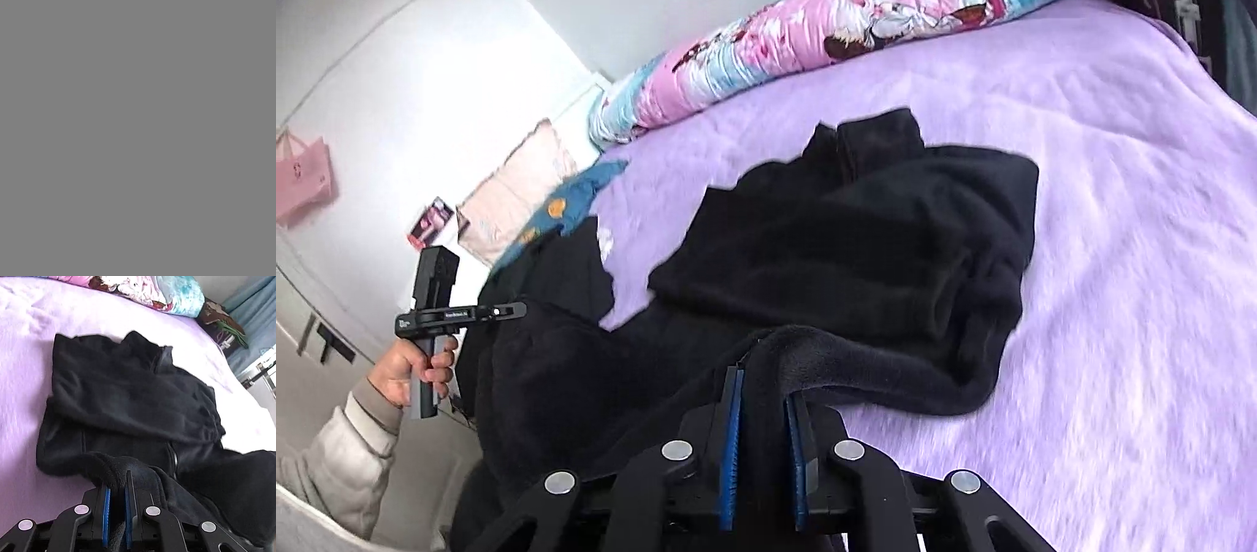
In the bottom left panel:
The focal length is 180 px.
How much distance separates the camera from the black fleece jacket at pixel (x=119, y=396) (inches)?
Roughly 15.7 in.

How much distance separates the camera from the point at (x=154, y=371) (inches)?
Roughly 22.3 in.

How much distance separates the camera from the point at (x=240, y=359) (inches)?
Roughly 51.1 in.

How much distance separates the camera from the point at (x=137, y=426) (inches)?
Roughly 15.0 in.

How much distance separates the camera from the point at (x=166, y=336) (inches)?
Roughly 32.8 in.

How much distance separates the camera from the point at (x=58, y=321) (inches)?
Roughly 20.1 in.

